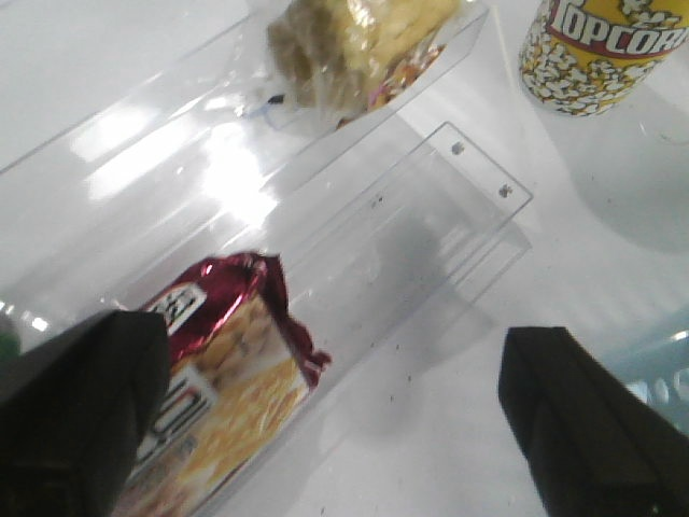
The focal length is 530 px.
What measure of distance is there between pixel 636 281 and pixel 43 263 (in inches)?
15.35

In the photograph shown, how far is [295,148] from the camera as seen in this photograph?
38.6 centimetres

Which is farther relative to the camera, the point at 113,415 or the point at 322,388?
the point at 322,388

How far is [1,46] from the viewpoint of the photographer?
0.405 metres

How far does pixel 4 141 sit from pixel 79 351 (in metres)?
0.353

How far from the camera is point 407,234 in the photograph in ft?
1.195

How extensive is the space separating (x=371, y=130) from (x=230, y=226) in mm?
128

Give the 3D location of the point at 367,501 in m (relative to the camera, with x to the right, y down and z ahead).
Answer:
(0.012, 0.149, 0.297)

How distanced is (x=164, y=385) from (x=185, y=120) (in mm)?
316

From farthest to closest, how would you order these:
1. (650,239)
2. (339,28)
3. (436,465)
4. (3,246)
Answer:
(650,239), (3,246), (436,465), (339,28)

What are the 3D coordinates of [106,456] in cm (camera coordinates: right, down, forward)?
(-3.4, 3.1, 7.6)

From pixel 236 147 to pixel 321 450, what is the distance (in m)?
0.213

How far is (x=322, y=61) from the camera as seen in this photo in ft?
0.737

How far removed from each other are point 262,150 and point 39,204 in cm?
15.2

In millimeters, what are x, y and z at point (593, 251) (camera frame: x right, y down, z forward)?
(172, 12, 368)

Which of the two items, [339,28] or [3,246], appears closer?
[339,28]

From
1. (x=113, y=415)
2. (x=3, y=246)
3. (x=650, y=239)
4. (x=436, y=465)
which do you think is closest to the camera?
(x=113, y=415)

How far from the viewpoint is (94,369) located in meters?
0.086

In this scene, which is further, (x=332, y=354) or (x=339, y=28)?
(x=332, y=354)

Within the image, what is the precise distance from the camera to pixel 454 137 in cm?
39.9

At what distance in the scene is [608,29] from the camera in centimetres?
33.0

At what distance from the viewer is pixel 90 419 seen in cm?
7.5

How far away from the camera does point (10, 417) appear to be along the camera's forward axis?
0.071 m
